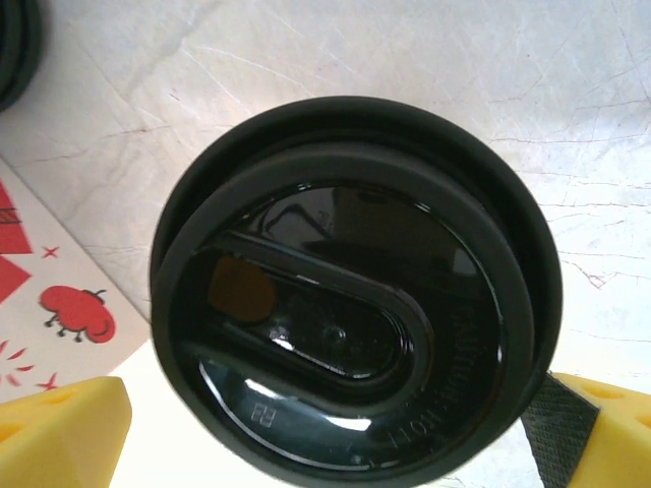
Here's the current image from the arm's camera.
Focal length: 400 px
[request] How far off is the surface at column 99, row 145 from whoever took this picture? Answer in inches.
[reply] About 7.9 inches from the camera.
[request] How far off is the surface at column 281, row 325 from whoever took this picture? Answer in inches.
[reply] About 3.7 inches from the camera.
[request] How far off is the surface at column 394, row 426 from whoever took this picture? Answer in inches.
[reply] About 3.7 inches from the camera.
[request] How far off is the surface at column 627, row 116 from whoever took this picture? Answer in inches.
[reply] About 6.4 inches from the camera.
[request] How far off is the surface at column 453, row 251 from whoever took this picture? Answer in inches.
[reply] About 3.1 inches from the camera.
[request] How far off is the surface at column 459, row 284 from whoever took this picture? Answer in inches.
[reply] About 3.2 inches from the camera.
